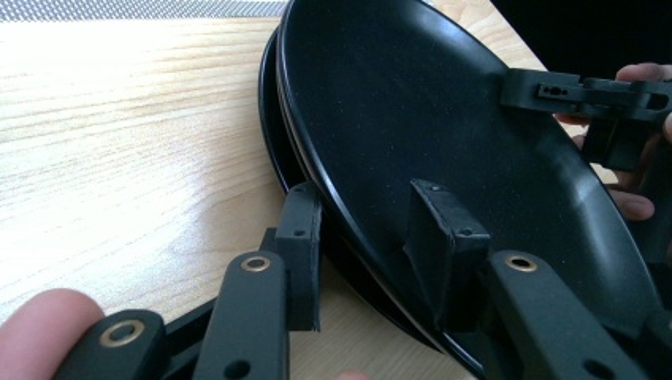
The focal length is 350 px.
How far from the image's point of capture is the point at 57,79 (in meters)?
0.127

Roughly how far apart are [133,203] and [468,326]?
0.114 meters

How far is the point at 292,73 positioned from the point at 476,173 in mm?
127

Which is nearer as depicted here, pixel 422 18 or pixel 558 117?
pixel 422 18

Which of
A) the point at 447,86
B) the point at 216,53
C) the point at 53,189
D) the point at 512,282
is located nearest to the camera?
the point at 512,282

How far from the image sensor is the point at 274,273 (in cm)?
6.7

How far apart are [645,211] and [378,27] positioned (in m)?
0.198

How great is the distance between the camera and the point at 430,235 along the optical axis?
3.41 inches

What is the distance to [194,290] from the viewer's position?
11.8 cm

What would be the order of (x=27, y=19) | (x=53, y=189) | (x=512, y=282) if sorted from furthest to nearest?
1. (x=27, y=19)
2. (x=53, y=189)
3. (x=512, y=282)

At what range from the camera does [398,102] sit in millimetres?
191

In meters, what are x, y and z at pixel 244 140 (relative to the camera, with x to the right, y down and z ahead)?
(-0.042, -0.023, 0.157)

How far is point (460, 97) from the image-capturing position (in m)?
0.214

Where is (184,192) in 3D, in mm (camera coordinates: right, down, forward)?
(-58, 1, 132)

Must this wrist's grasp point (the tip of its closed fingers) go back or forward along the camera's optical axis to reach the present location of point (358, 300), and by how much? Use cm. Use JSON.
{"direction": "forward", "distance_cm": 3.4}

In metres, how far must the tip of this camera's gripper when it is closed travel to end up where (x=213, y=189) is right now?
0.064

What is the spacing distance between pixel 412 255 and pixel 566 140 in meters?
0.190

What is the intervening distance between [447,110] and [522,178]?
0.062 m

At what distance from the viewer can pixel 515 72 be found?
8.41 inches

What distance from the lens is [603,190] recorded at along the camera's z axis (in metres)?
0.211

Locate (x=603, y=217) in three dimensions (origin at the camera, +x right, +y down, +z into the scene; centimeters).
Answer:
(15.9, 1.6, 20.3)

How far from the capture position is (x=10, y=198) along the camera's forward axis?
104 mm

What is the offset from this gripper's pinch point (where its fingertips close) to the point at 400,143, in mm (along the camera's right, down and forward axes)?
(24, -32, 65)

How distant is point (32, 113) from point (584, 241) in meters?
0.264

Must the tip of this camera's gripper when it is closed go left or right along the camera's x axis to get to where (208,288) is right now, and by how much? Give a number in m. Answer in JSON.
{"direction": "left", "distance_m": 0.054}

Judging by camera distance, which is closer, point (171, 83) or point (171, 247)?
point (171, 247)

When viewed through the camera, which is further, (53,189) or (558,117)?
(558,117)
